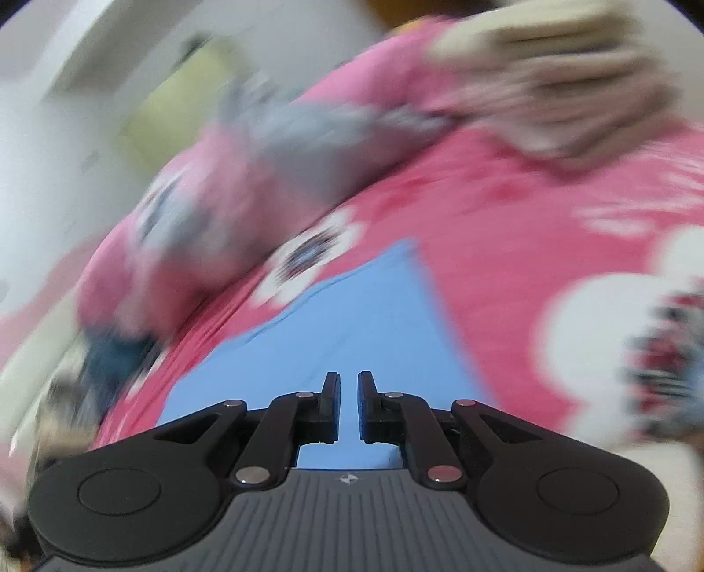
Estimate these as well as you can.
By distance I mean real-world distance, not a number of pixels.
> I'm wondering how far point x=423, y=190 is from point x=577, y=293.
Approximately 359 mm
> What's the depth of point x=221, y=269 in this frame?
Approximately 678 mm
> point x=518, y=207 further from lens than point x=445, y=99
No
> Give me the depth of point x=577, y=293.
Approximately 195 mm
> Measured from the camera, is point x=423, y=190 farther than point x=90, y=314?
No
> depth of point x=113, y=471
Approximately 47 mm
